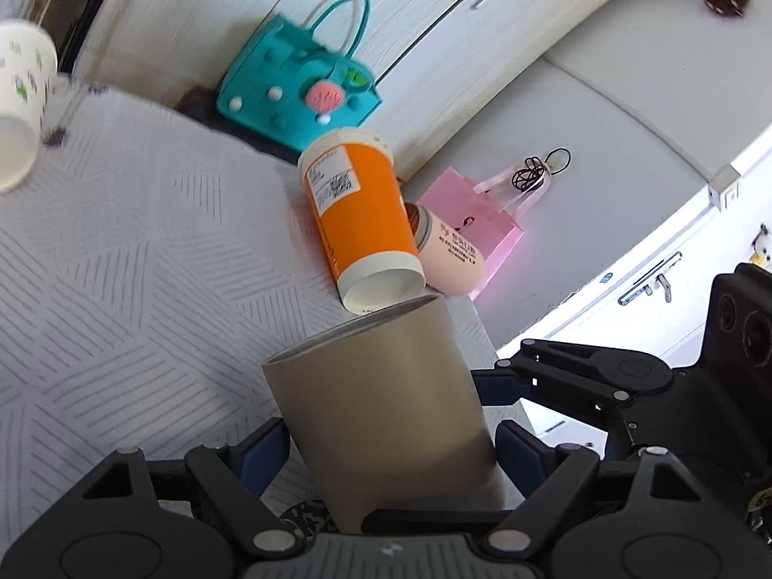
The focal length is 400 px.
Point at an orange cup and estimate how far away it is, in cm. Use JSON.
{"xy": [350, 182], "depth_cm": 26.6}
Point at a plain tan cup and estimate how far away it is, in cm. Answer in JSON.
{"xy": [376, 398], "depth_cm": 11.9}
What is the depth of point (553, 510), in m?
0.07
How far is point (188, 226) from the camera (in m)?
0.21
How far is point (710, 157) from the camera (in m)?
0.60
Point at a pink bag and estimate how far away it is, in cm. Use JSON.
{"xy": [469, 206], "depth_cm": 97.1}
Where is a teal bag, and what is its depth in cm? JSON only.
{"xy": [287, 88], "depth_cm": 62.4}
